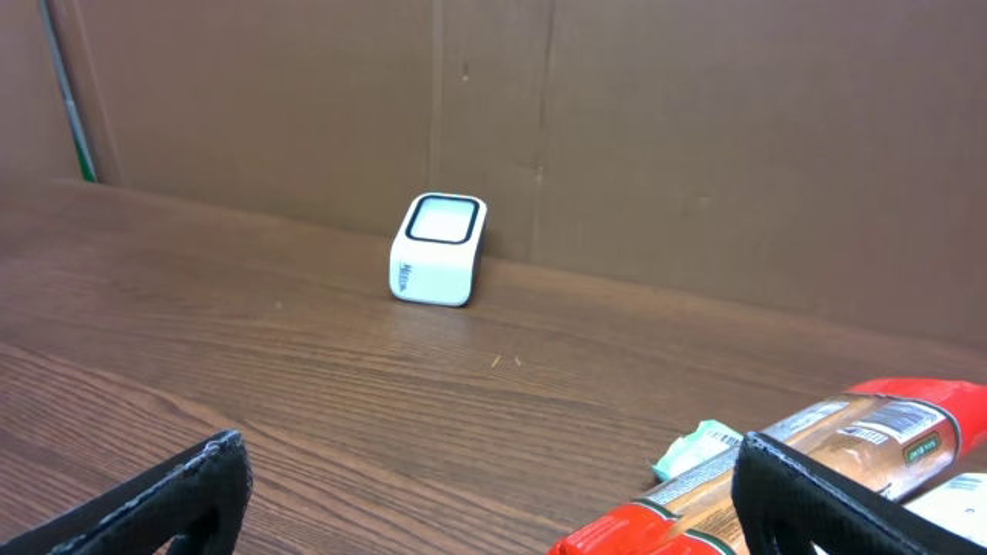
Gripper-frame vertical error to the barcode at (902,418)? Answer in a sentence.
For the arm to point straight at the barcode at (902,418), its up/down shift in the gripper's frame is 4.8 inches down.

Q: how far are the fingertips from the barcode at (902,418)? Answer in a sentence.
Measured from the fingertips, the barcode at (902,418) is 12.1 inches away.

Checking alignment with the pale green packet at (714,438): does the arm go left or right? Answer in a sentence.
Measured against the claw, the pale green packet at (714,438) lies right.

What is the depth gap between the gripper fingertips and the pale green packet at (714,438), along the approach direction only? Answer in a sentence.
Along where the gripper points, the separation between its tips and the pale green packet at (714,438) is 7.7 inches.

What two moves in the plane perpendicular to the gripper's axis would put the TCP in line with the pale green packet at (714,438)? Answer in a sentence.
The alignment correction needed for the pale green packet at (714,438) in gripper coordinates is 6.1 inches to the right and 6.9 inches down.

